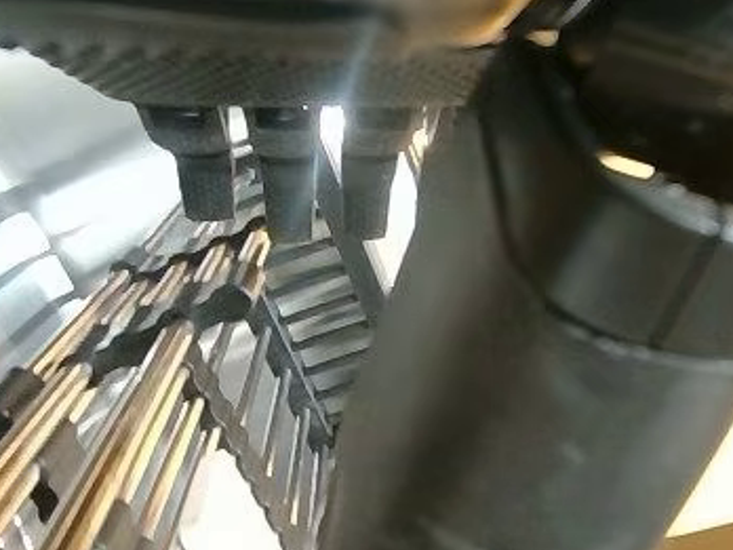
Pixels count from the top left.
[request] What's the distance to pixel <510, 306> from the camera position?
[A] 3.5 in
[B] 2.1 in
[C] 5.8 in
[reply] B
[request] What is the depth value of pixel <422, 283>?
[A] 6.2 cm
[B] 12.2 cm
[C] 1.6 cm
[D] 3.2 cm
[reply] A
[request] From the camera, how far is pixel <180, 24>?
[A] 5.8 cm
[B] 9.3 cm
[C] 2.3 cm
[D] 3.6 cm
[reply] A
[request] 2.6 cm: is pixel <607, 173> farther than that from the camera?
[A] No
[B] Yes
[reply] B
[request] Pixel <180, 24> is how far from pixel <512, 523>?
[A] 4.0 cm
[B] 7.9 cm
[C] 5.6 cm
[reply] C
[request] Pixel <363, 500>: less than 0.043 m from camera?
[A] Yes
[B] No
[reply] B
